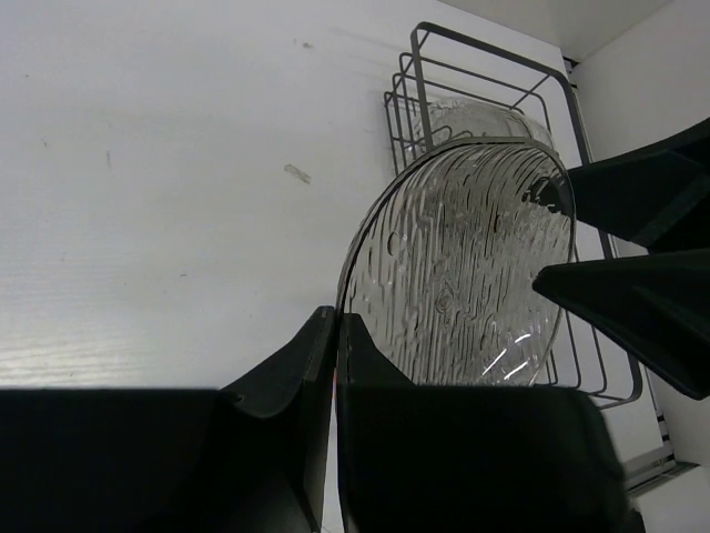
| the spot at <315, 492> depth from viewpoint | 3.6 in |
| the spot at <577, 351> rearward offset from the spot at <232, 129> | 6.7 in |
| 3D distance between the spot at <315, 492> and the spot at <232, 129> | 15.9 in |
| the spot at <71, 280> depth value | 13.2 in |
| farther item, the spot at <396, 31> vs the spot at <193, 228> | the spot at <396, 31> |
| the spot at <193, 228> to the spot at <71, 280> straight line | 4.1 in |
